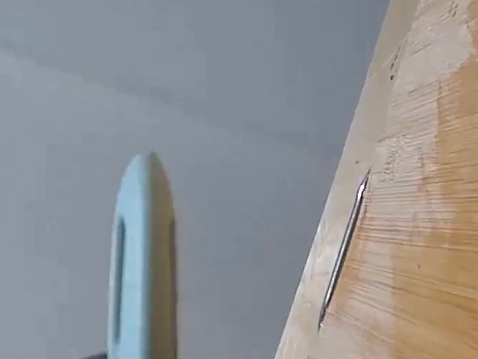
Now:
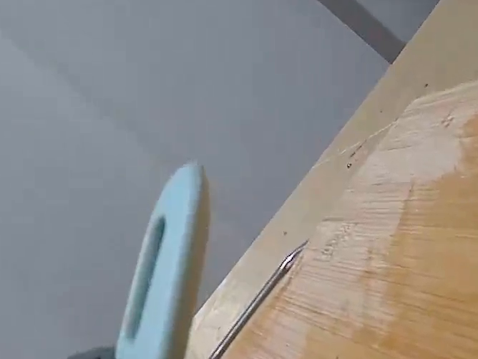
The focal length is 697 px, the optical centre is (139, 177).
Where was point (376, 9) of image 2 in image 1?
out of view
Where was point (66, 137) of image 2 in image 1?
[142, 140]
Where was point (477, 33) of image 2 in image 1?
out of view
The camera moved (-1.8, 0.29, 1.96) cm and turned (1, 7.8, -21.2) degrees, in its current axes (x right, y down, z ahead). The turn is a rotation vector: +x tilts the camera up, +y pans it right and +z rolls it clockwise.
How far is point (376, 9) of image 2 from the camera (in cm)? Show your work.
In image 1: out of view, so can't triangulate
Estimated depth ≈ 182.1 cm
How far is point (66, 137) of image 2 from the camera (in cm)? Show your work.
In image 1: (142, 140)
Lens distortion: small
Corrected for the turn = (142, 140) rotated by (-1, -7.8, 21.2) degrees = (60, 138)
Parallax in x = 60 - 66 = -6 px, too small to triangulate
Estimated depth ≈ 172.7 cm
